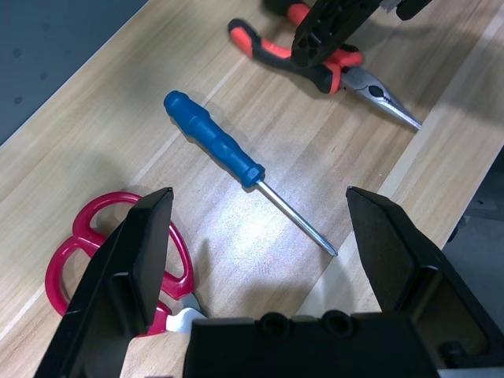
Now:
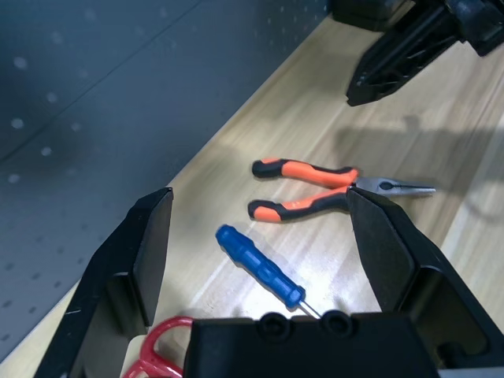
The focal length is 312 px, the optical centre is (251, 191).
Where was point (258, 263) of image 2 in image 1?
[213, 136]
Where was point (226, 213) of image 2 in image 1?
[179, 79]
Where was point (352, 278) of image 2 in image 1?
[318, 160]
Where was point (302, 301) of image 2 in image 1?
[261, 180]
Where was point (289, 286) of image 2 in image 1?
[247, 163]
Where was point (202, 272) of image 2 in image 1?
[148, 146]
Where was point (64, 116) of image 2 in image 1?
out of view
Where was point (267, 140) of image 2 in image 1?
out of view
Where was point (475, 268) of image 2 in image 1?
[449, 156]
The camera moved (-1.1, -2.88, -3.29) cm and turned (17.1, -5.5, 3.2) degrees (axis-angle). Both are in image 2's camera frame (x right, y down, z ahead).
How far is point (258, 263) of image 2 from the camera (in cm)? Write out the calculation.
Match in image 1: (213, 136)
Lens distortion: small
Corrected for the turn = (213, 136) rotated by (-17.1, 5.5, -3.2) degrees = (243, 231)
Shift in y = 231 - 263 = -32 px
Pixels from centre = 231 - 191 = 40 px
Depth = (focal length * move down - pixels from centre * move ahead) / shift = (312 * (-2.88) - 40 * (-3.29)) / (-32) = (-898.56 - (-131.6)) / (-32) = -766.96 / (-32) = 24.0 cm
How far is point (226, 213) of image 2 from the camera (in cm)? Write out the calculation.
Match in image 1: (179, 79)
Lens distortion: small
Corrected for the turn = (179, 79) rotated by (-17.1, 5.5, -3.2) degrees = (210, 181)
Shift in y = 181 - 213 = -32 px
Pixels from centre = 181 - 191 = -10 px
Depth = (focal length * move down - pixels from centre * move ahead) / shift = (312 * (-2.88) - (-10) * (-3.29)) / (-32) = (-898.56 - 32.9) / (-32) = -931.46 / (-32) = 29.1 cm
